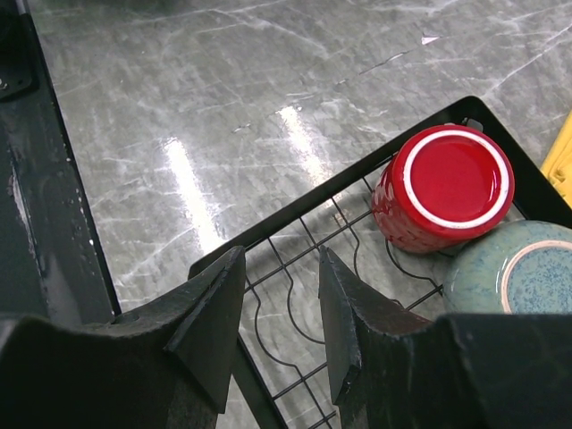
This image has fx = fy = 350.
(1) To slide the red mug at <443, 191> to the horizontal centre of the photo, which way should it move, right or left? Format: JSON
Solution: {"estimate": "left"}
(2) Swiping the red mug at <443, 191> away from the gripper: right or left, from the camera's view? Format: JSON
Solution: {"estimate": "right"}
